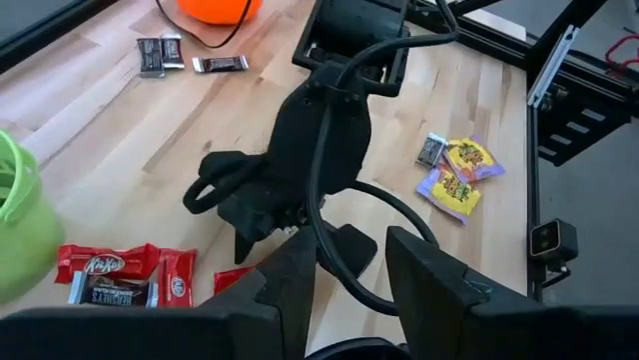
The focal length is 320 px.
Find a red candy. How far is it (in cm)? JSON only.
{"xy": [132, 264], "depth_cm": 31.6}
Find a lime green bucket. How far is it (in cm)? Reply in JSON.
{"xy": [32, 234], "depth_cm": 26.2}
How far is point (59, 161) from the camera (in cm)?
37.0
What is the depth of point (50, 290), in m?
0.304
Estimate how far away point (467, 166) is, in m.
0.482
